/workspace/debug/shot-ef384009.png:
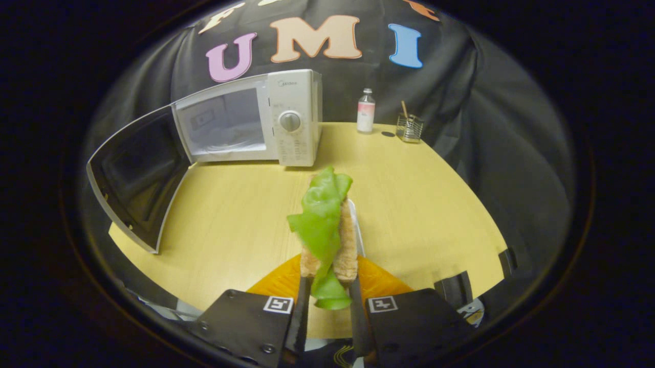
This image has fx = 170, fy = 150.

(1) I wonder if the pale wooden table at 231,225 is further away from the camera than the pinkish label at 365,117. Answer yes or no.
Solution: No.
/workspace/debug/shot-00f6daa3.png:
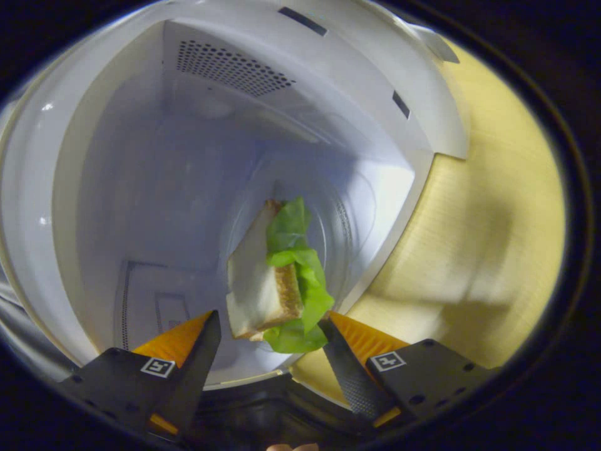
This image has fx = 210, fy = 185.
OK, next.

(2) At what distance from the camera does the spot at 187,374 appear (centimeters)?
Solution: The spot at 187,374 appears at a camera distance of 5.4 cm.
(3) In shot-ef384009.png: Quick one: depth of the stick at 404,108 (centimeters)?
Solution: The distance from the camera to the stick at 404,108 is 54.6 cm.
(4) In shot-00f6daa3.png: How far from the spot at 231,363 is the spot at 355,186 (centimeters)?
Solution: In the real scene, the spot at 355,186 and the spot at 231,363 are separated by 23.6 cm, point to point.
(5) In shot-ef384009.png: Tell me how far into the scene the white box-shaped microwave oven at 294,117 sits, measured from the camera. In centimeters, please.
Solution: The white box-shaped microwave oven at 294,117 appears at a camera distance of 29.4 cm.
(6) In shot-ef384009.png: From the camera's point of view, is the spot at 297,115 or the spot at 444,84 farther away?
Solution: Between the spot at 444,84 and the spot at 297,115, the greater distance from the camera belongs to the spot at 444,84.
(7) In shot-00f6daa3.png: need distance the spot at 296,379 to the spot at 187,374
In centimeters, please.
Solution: distance from the spot at 296,379 to the spot at 187,374 is roughly 22.8 cm
